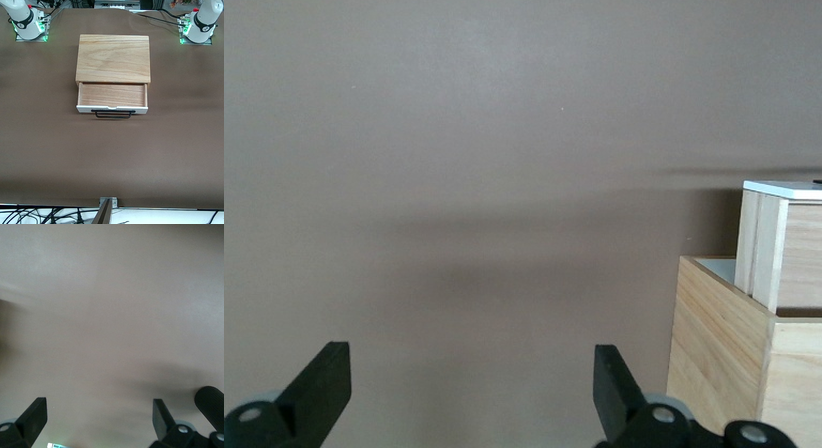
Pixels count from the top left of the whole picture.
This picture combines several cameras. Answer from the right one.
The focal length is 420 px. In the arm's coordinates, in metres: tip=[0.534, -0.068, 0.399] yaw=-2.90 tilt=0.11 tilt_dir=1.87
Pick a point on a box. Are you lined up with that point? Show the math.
Box: pixel (722, 363)
Where the gripper would land: (490, 183)
Offset right in the image ≈ 0.263 m
Offset up in the image ≈ -0.196 m
Image right, in the arm's axes = (cos(yaw), sin(yaw)) = (cos(-2.90), sin(-2.90)) = (-0.971, -0.239)
Image up, in the arm's axes = (-sin(yaw), cos(yaw)) = (0.239, -0.971)
Move = offset right * image right + offset up * image up = 0.263 * (-0.971, -0.239) + (-0.196) * (0.239, -0.971) = (-0.302, 0.127) m
Goal = tip + move = (0.534, -0.068) + (-0.302, 0.127) = (0.232, 0.059) m
Distance to move = sqrt((-0.302)^2 + 0.127^2) = 0.328 m
Lined up (within 0.02 m)? 0.328 >= 0.02, so no
